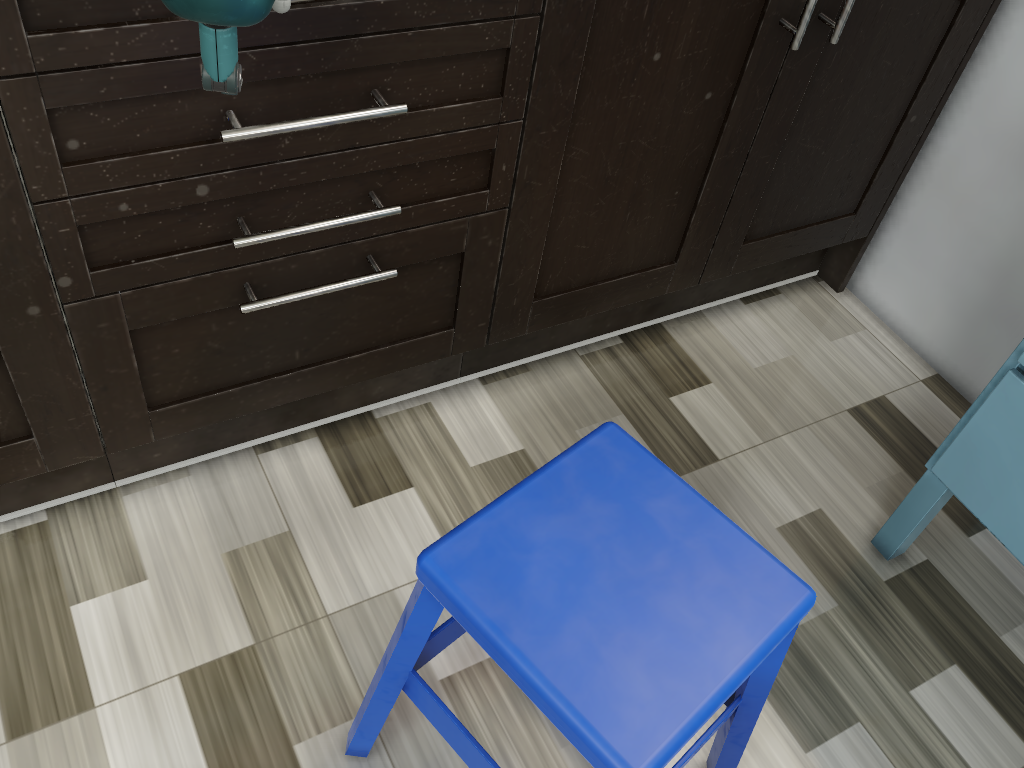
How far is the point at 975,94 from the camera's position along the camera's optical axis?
1.54 m

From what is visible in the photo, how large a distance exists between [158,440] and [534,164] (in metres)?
0.67

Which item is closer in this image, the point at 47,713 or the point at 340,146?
the point at 340,146

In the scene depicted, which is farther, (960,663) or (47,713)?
(960,663)

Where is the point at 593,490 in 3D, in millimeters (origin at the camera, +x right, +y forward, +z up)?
(79, 874, -103)

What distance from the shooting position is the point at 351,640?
1223 millimetres

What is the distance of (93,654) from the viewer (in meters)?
1.16

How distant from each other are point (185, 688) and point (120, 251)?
0.56 m

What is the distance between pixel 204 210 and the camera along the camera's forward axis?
39.59 inches

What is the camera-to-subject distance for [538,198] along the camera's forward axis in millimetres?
1243

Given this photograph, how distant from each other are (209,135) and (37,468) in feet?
1.66

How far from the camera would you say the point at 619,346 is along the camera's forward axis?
1687mm

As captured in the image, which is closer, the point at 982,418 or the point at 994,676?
the point at 982,418

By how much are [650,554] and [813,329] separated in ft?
3.63

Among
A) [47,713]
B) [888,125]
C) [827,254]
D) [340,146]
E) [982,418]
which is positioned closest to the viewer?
[340,146]

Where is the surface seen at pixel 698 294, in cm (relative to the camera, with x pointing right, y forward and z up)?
(36.1, 174.9, 17.3)

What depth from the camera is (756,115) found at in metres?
1.35

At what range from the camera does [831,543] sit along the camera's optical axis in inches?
56.95

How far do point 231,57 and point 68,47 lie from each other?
0.28m

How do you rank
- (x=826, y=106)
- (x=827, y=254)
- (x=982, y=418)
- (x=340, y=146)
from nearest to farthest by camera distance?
1. (x=340, y=146)
2. (x=982, y=418)
3. (x=826, y=106)
4. (x=827, y=254)

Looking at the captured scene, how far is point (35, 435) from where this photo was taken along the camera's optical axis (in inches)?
43.51

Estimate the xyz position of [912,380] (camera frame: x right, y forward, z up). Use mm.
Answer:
(771, 1737, 7)
